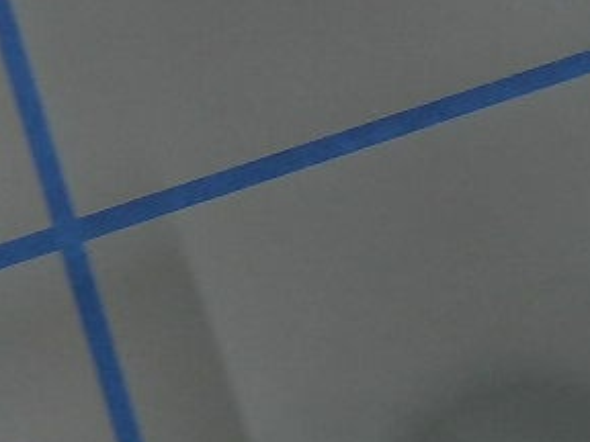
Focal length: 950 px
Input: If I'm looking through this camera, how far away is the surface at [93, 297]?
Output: It's 40.0cm away.
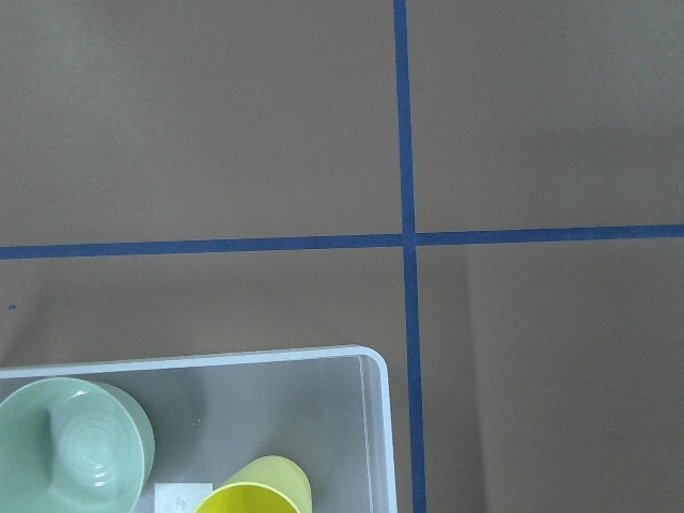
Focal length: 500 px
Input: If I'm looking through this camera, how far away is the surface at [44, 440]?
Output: It's 38.2cm away.
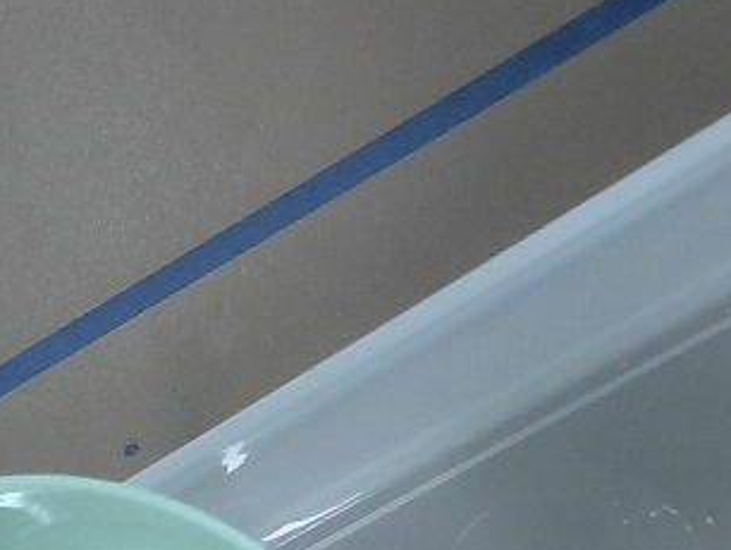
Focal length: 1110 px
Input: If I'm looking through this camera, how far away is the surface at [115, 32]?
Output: It's 37.6cm away.
